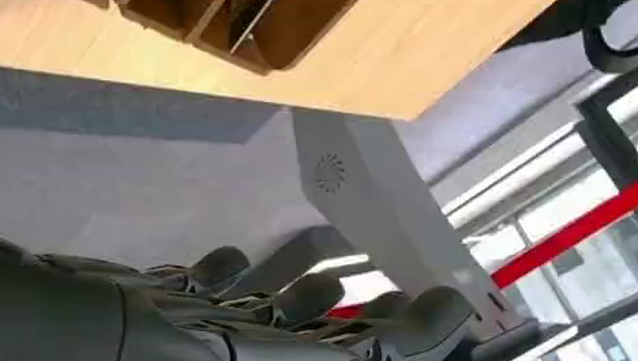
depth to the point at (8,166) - 180.7 centimetres
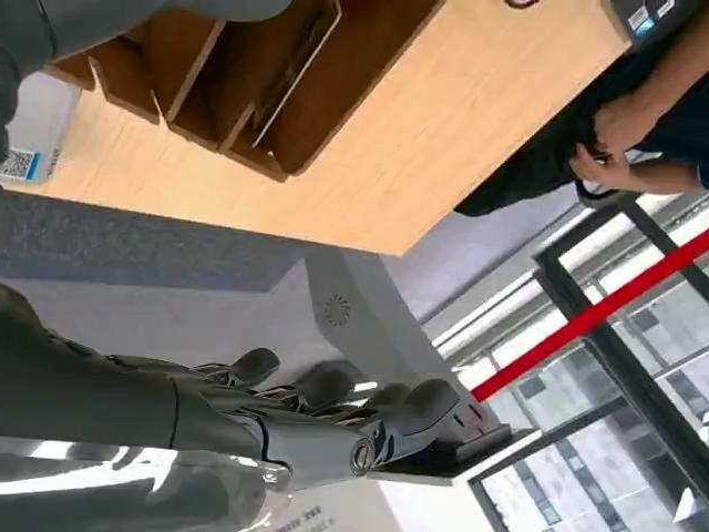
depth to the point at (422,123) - 44.9 centimetres
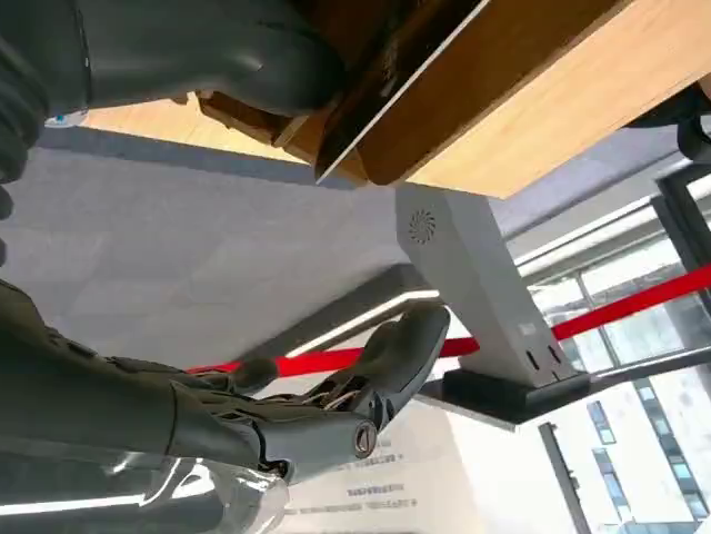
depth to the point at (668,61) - 38.3 centimetres
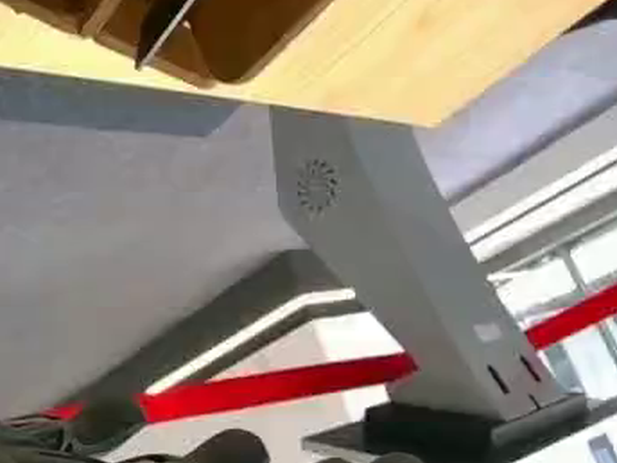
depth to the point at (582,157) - 283.0 centimetres
